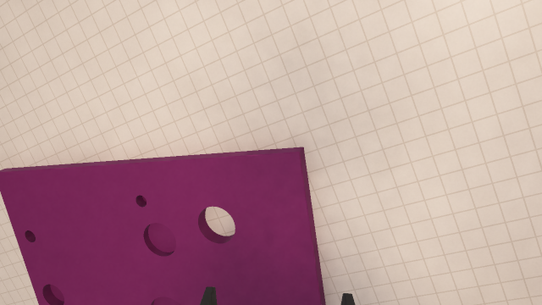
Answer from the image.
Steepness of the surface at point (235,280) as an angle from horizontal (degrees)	0 deg
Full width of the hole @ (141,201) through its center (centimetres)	0.7 cm
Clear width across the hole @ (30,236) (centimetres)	0.9 cm
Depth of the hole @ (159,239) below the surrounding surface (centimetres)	0.5 cm
